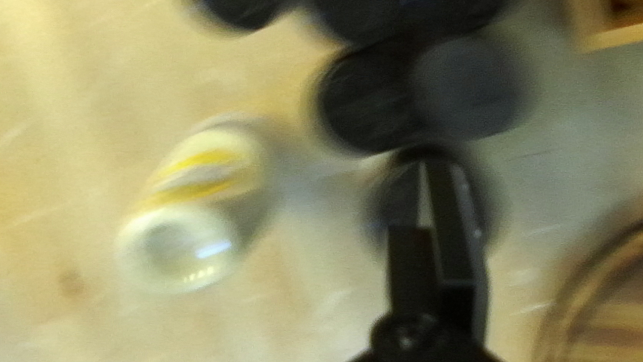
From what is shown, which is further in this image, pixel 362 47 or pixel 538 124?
pixel 538 124

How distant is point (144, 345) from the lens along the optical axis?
0.50m

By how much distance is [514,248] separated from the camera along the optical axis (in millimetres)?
452

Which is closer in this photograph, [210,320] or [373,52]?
[373,52]

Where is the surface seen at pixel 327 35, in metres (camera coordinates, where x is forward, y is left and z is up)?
(0.317, -0.003, 0.059)

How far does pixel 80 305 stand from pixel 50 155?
97 mm

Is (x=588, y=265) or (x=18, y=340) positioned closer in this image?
(x=588, y=265)

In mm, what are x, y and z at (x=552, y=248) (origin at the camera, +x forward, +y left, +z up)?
(450, -135, -39)

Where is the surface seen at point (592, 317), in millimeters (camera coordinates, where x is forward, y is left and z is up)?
(436, -155, -77)

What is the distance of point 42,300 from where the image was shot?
1.625 ft

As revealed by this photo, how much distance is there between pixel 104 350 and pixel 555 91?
12.53 inches

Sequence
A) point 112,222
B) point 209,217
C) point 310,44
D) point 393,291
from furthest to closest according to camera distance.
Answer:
point 112,222 > point 310,44 > point 209,217 > point 393,291

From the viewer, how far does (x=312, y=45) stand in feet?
1.40

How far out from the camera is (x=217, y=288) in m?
0.48

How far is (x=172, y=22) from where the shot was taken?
1.411ft

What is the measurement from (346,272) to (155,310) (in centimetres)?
12.2

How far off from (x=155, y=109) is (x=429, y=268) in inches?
13.68

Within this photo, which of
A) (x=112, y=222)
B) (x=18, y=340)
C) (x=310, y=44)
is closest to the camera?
(x=310, y=44)

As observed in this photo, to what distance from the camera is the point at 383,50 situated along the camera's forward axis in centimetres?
32.1

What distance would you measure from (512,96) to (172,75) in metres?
0.21

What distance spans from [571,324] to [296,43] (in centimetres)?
22.2

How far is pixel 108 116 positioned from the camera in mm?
451

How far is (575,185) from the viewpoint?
43.6cm
